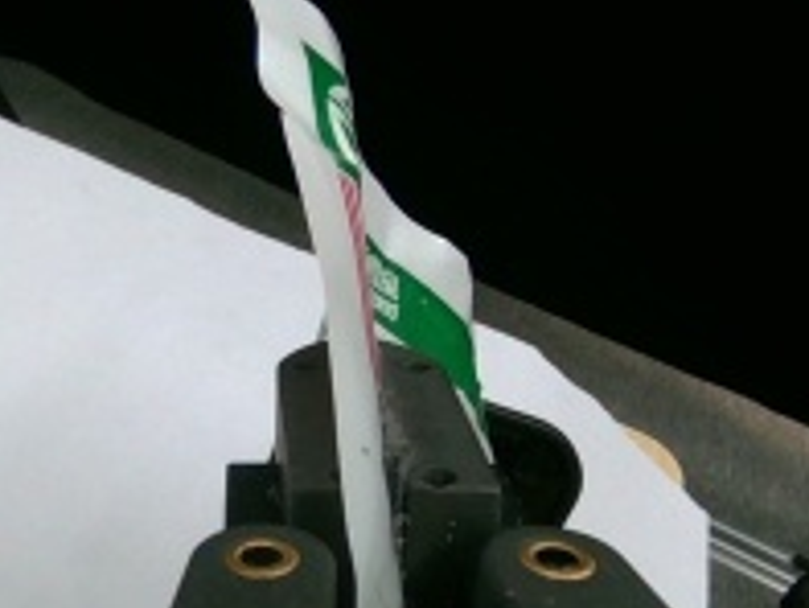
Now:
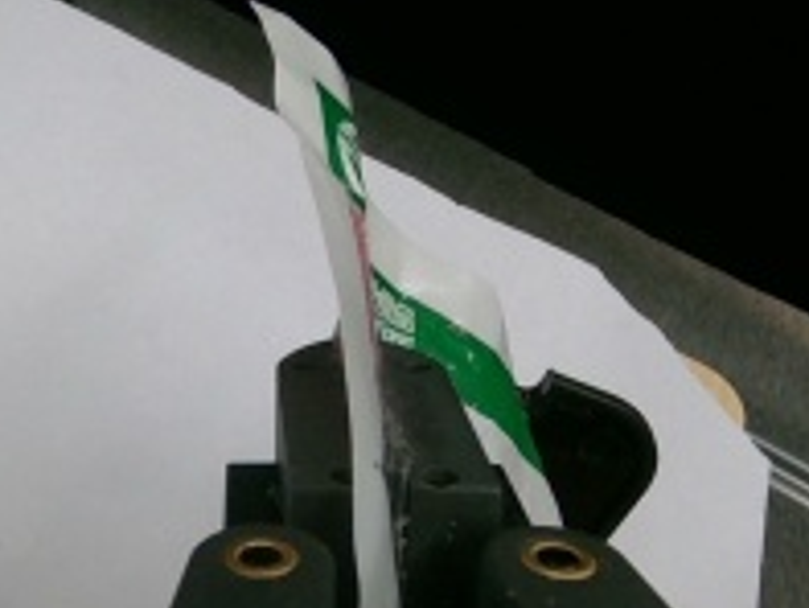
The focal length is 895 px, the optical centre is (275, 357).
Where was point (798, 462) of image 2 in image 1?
[751, 540]
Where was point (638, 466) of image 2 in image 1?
[566, 483]
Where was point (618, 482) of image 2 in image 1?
[552, 498]
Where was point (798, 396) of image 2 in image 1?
[748, 478]
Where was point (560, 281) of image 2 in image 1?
[502, 360]
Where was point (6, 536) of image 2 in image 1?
out of view
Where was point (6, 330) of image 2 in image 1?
out of view
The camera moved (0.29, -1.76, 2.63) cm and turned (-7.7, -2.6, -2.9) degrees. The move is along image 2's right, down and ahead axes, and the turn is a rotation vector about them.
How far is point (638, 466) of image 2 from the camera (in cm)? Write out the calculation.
In image 1: (566, 483)
Lens distortion: small
With the camera's turn undone = (566, 483) rotated by (7.7, 2.6, 2.9) degrees = (604, 379)
Parallax in y = 379 − 466 = -87 px
Pixels from centre = 379 − 357 = 22 px
Depth = (focal length × move down − pixels from centre × move ahead) ÷ parallax = (895 × (-1.76) − 22 × 2.63) ÷ (-87) = (-1575.2 − 57.86) ÷ (-87) = -1633.06 ÷ (-87) = 18.8 cm
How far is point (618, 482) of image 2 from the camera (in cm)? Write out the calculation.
In image 1: (552, 498)
Lens distortion: small
With the camera's turn undone = (552, 498) rotated by (7.7, 2.6, 2.9) degrees = (589, 393)
Parallax in y = 393 − 482 = -89 px
Pixels from centre = 393 − 357 = 36 px
Depth = (focal length × move down − pixels from centre × move ahead) ÷ parallax = (895 × (-1.76) − 36 × 2.63) ÷ (-89) = (-1575.2 − 94.68) ÷ (-89) = -1669.88 ÷ (-89) = 18.8 cm
